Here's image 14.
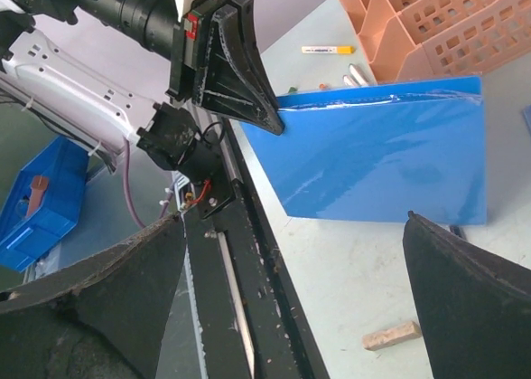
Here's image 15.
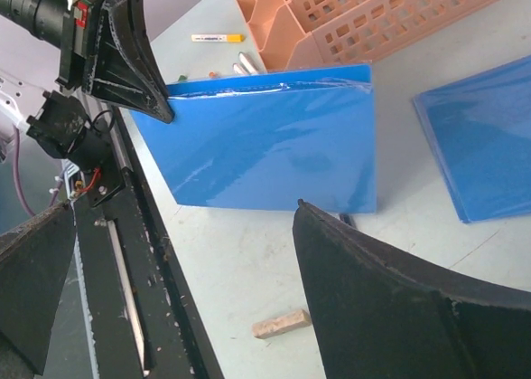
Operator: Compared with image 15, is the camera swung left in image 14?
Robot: yes
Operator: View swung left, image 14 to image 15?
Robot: no
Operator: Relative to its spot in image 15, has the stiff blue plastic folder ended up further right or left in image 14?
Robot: right
